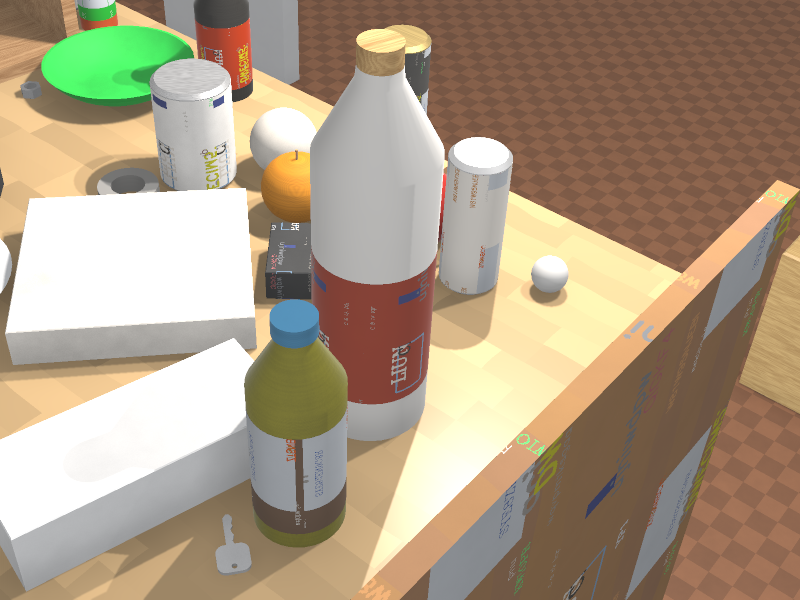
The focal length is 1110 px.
- What depth would a depth sensor at the camera report for the key at [232, 553], in cm? Digits only.
= 75.9
- Which one is more in the foreground, the surface at [515, 136] or the ball at [549, 274]?
= ball at [549, 274]
- Does the box at [123, 463] lie beyond 30 centimeters of the camera? Answer yes or no.
= Yes.
- What distance is the surface at [29, 82] from the camera at, in cm? Digits only.
= 120.1
- How far is the surface at [615, 386] from me, looking through this camera, in cm? Digits only.
= 74.0
- i need the depth for the surface at [220, 551]
Measure in cm. Digits only.
= 76.0
- what is distance of the surface at [294, 521] to the camera
Measure in cm. Digits only.
= 74.9
- Of the surface at [773, 423] and the surface at [360, 429], which lies nearer to the camera?
= surface at [360, 429]
